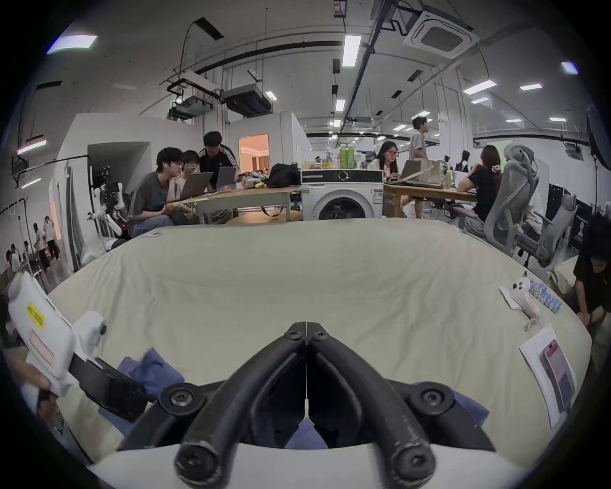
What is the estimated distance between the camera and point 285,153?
5.579m

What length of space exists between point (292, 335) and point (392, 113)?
29.875ft

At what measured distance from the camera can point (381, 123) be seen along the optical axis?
6.355 metres

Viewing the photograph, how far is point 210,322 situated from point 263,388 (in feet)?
0.972

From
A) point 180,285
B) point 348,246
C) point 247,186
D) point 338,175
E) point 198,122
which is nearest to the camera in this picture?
point 180,285

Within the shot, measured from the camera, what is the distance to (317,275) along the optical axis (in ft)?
1.409

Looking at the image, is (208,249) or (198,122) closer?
(208,249)

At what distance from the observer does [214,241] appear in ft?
2.320

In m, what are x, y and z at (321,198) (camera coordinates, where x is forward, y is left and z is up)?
(1.235, -0.113, 0.321)

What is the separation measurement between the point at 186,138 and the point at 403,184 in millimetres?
6180

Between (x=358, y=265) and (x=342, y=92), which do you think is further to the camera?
(x=342, y=92)

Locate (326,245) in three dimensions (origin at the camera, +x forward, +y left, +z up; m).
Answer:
(0.604, -0.070, -0.003)

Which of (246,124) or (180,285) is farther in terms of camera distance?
(246,124)

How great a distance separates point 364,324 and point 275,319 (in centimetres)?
15.2

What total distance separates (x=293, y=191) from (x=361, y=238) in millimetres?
647

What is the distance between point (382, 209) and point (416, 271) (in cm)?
97.6

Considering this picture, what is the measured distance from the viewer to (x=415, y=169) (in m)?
1.275

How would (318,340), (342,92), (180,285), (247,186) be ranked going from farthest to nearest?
(342,92) > (247,186) > (180,285) > (318,340)

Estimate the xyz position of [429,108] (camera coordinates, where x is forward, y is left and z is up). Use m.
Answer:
(4.338, -4.561, 5.003)

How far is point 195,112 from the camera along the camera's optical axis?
4.049m

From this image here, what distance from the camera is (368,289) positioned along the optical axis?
0.362 meters

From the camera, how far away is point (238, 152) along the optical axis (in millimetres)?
5517

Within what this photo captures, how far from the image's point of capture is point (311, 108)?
623.8 cm
